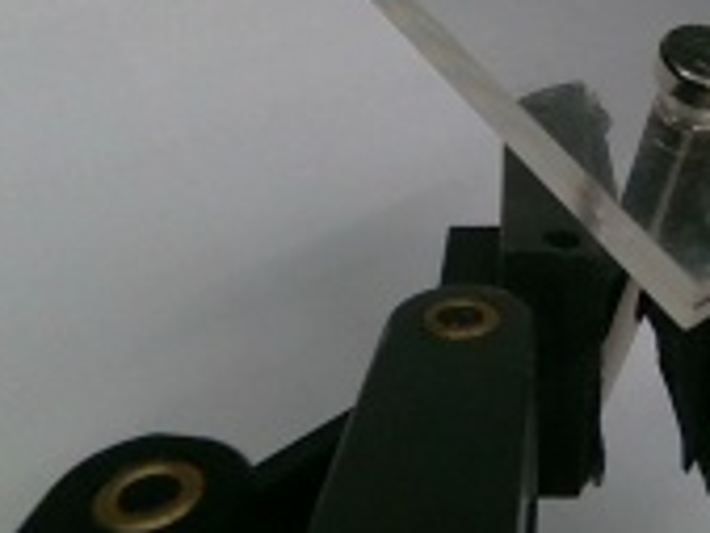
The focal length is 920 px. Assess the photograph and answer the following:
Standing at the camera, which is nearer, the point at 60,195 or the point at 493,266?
the point at 493,266

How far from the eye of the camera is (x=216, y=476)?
0.217 ft

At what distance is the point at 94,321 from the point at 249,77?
0.044 meters

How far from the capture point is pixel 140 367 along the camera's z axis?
123mm

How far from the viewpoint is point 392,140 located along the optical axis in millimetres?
143

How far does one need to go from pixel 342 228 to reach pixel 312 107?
0.87 inches

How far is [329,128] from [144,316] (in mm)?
39

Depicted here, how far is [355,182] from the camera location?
13.9 centimetres

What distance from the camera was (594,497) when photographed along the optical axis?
11.9cm

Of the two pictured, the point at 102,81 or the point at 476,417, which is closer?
the point at 476,417

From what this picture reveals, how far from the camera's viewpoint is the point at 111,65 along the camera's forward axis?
145 mm

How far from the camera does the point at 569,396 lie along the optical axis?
7.9cm

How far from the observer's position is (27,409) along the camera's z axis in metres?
0.120

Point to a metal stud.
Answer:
(707, 77)

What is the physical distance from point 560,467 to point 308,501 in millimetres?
22

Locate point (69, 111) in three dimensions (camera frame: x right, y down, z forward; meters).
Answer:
(-0.040, -0.023, 0.140)

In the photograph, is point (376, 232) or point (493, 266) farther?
point (376, 232)

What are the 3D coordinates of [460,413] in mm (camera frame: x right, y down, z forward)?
(7, 10, 65)
